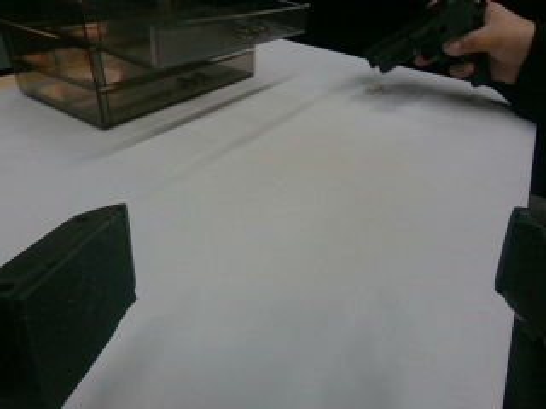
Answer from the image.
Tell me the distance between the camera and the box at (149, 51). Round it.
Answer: about 27 centimetres
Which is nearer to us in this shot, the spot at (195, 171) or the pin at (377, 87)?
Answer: the spot at (195, 171)
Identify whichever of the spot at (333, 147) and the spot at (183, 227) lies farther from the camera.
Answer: the spot at (333, 147)
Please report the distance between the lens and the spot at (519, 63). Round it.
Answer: about 41 centimetres
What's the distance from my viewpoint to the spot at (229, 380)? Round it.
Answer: about 16 centimetres
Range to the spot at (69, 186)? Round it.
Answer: about 27 centimetres
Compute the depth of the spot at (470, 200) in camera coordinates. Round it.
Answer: about 29 centimetres
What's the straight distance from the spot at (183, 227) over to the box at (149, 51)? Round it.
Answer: about 14 centimetres
